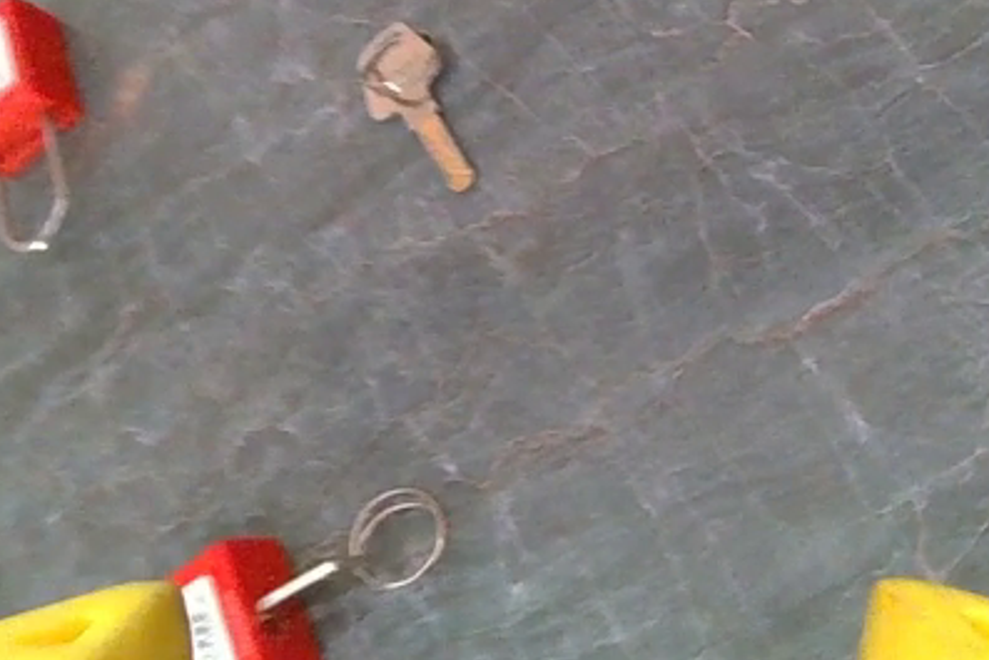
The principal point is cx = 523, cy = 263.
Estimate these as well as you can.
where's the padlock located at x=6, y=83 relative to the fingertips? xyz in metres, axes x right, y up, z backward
(-0.161, 0.091, -0.208)
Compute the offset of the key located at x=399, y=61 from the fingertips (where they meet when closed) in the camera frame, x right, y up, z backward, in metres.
(-0.032, 0.088, -0.159)
